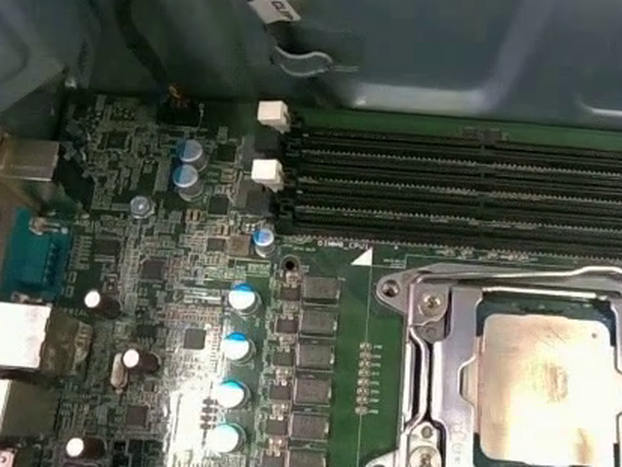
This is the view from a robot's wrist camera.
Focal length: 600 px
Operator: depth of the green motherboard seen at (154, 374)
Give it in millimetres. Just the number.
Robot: 181
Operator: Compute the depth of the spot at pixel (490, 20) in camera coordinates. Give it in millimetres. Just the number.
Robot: 167
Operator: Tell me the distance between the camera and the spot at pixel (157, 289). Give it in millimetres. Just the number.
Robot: 190
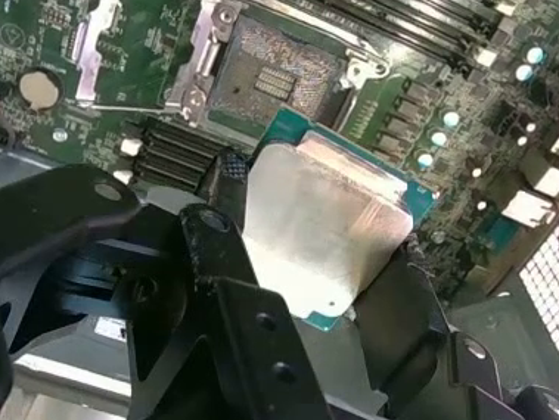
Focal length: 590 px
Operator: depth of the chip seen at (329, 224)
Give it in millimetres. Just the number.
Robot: 145
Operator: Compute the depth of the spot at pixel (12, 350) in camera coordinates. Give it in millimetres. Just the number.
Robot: 91
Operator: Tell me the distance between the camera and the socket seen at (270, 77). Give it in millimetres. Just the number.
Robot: 308
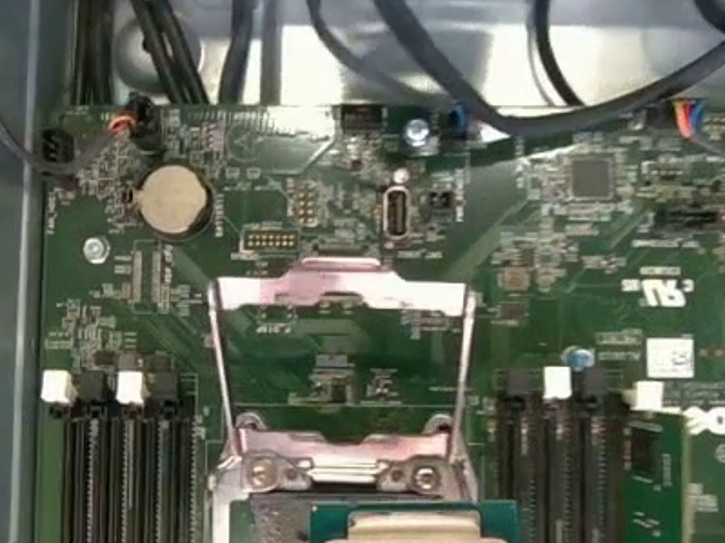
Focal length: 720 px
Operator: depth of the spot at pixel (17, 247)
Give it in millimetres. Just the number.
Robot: 207
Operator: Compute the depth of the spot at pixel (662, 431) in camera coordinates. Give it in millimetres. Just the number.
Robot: 179
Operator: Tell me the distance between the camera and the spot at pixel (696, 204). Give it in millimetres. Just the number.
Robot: 212
